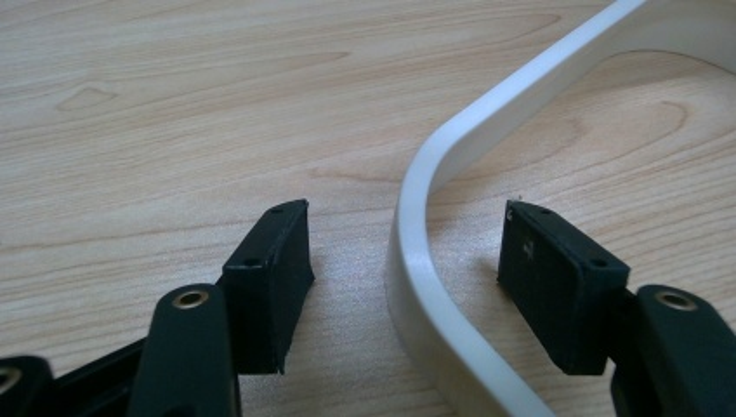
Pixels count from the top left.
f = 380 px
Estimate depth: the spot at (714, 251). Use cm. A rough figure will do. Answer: 11 cm
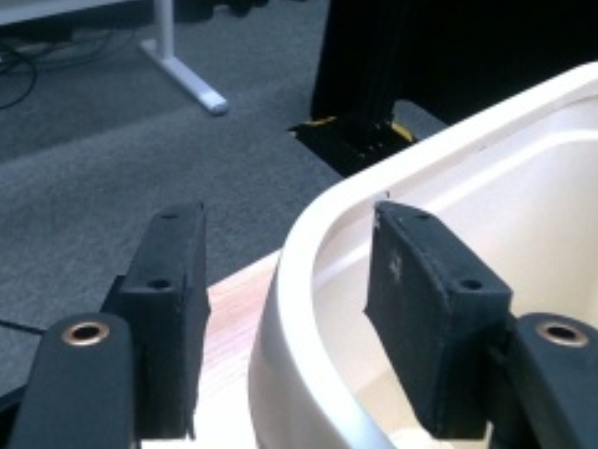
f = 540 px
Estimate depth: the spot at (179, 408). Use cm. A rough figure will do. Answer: 8 cm
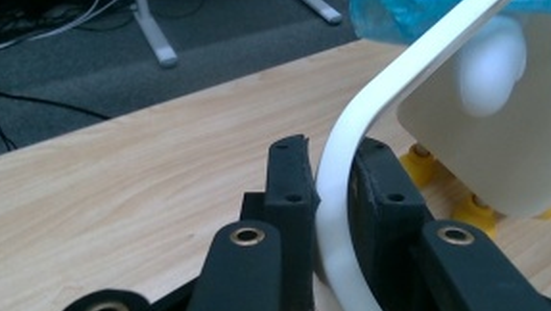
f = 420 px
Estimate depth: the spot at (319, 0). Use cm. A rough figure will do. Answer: 189 cm
